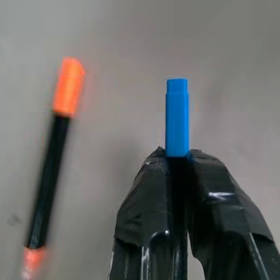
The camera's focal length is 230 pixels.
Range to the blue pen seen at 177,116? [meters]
The blue pen seen at 177,116 sits about 0.087 meters away.
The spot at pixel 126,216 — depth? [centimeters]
6.2 centimeters, roughly.
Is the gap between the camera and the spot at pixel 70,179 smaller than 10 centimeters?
No.
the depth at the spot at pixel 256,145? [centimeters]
Estimated at 10.8 centimeters.
